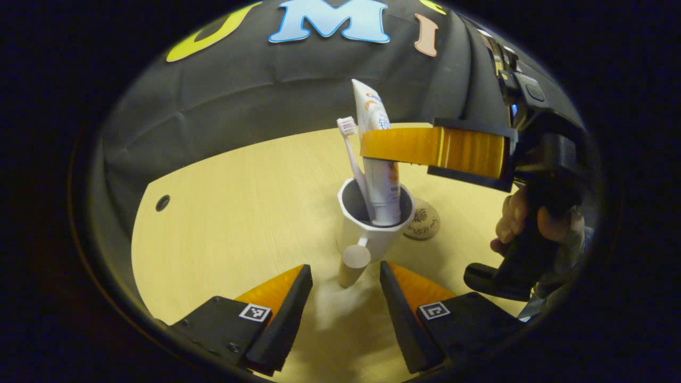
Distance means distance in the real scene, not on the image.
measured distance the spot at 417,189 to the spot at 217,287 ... 41 cm
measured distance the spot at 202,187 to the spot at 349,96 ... 52 cm
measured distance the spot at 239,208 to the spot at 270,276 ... 15 cm
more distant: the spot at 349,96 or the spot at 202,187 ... the spot at 349,96
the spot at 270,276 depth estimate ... 19 cm
